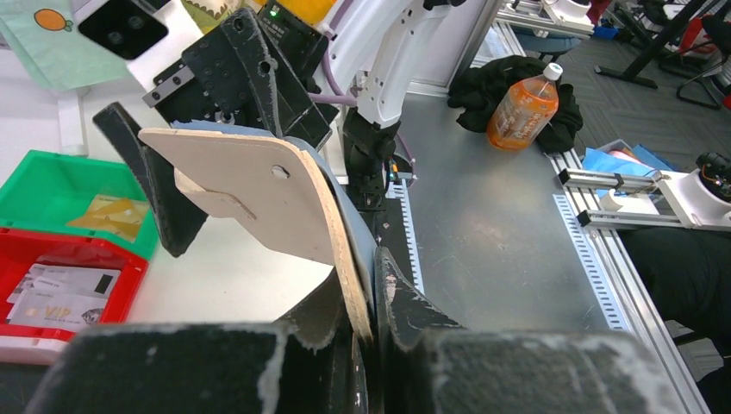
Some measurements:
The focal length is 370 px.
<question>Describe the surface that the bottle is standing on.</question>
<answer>It is a smooth grey tabletop with a metal frame along its edge.</answer>
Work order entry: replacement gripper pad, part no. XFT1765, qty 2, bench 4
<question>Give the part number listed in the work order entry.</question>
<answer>XFT1765</answer>
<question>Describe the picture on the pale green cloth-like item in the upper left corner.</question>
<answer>It shows a round orange shape, like a fruit, with a small green top.</answer>
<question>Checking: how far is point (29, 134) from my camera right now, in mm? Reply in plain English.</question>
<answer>Depth: 598 millimeters.</answer>
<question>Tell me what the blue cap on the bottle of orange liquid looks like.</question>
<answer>The cap on the bottle of orange liquid is white, not blue.</answer>
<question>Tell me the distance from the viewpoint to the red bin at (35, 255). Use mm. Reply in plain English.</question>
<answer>About 474 millimeters.</answer>
